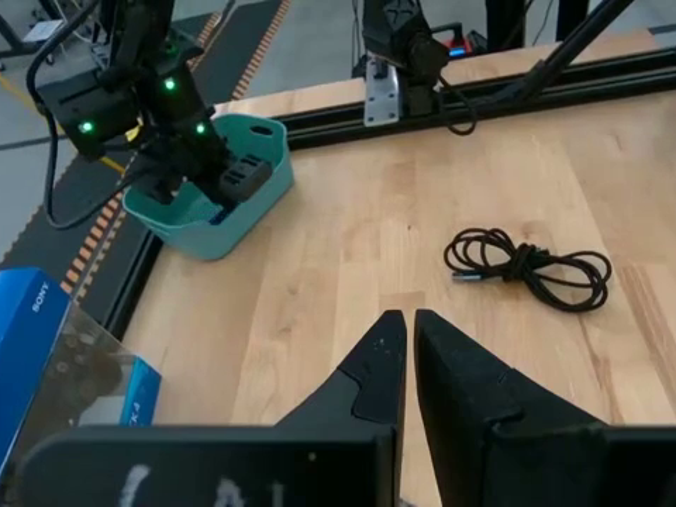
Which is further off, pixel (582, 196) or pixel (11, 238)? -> pixel (11, 238)
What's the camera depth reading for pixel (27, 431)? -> 31.6 cm
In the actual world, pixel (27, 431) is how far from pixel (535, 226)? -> 48.1 cm
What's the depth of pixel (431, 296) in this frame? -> 46.2 cm
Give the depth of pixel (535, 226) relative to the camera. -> 48.6 cm
